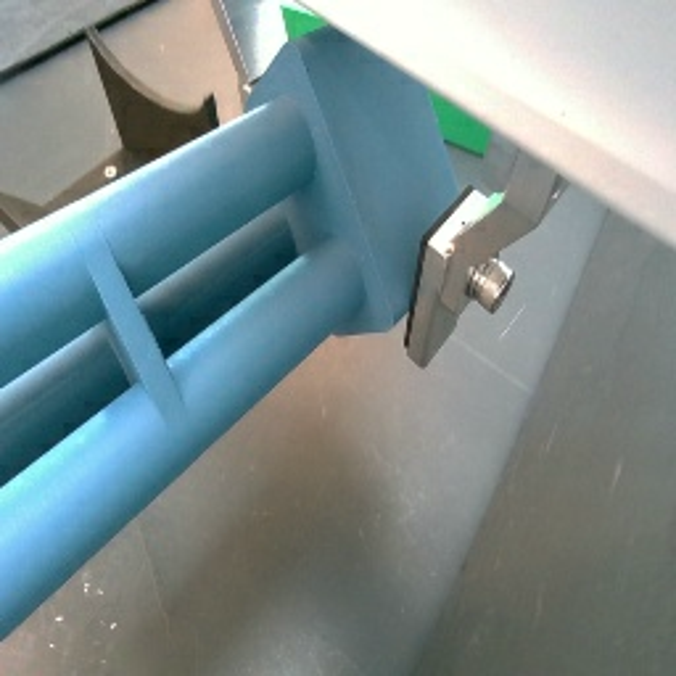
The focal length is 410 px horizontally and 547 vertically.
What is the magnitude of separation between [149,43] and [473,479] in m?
0.442

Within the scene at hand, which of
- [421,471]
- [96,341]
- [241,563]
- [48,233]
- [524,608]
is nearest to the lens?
[48,233]

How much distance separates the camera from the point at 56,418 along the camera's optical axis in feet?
0.342

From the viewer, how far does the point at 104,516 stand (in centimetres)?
9.0

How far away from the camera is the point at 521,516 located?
0.175m

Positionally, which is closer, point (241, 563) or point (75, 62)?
point (241, 563)

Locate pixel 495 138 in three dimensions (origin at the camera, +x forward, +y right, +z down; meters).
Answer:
(0.329, 0.132, -0.120)

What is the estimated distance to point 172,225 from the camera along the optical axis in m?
0.099

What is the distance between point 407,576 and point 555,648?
6.5cm

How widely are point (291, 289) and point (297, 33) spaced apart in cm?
30.6

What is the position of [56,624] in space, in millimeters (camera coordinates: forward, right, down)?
(176, -118, 93)

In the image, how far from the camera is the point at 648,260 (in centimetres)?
22.9

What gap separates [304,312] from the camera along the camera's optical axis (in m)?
0.117

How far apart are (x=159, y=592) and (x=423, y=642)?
0.116 m

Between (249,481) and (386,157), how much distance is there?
0.448ft

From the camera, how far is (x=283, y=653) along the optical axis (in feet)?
0.560

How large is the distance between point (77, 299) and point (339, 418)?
152 millimetres

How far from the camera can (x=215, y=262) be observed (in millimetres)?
128

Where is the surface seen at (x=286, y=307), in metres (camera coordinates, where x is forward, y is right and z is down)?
(0.115, -0.012, -0.006)

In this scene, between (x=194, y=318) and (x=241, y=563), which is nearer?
(x=194, y=318)

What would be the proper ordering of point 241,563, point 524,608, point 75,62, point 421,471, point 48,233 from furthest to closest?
1. point 75,62
2. point 421,471
3. point 241,563
4. point 524,608
5. point 48,233

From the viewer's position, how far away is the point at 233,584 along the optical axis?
183 millimetres

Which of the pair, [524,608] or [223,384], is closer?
[223,384]
